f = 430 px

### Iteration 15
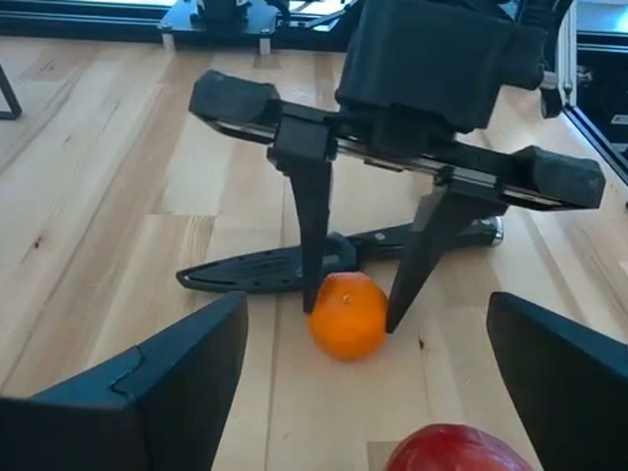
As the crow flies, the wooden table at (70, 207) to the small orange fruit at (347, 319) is 20.6 cm.
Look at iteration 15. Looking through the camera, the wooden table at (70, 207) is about 28.1 cm away.

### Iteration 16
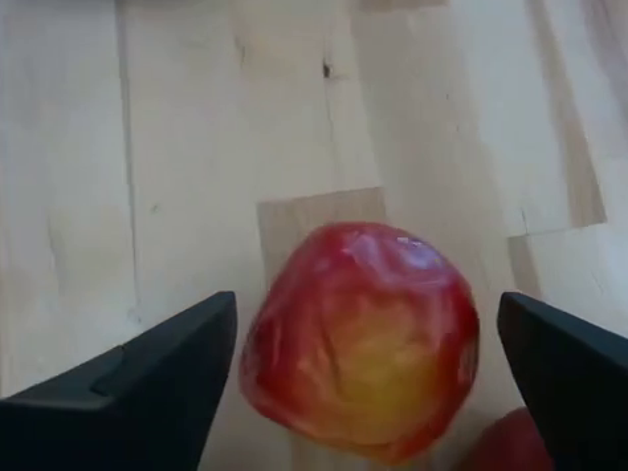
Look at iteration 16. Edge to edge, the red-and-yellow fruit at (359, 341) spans 5.6 cm.
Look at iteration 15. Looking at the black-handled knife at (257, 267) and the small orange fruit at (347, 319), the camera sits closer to the small orange fruit.
